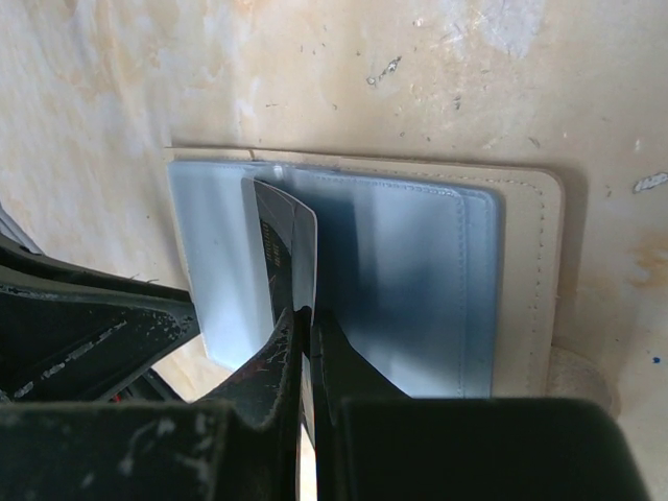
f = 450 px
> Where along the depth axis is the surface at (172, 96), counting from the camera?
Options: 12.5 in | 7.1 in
7.1 in
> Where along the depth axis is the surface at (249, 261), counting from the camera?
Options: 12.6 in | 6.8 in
6.8 in
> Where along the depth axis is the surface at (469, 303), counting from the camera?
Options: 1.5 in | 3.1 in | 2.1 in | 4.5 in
4.5 in
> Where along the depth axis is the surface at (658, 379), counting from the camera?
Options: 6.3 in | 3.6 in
3.6 in
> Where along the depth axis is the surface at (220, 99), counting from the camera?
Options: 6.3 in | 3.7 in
6.3 in
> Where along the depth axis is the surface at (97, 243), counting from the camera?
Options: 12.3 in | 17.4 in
12.3 in
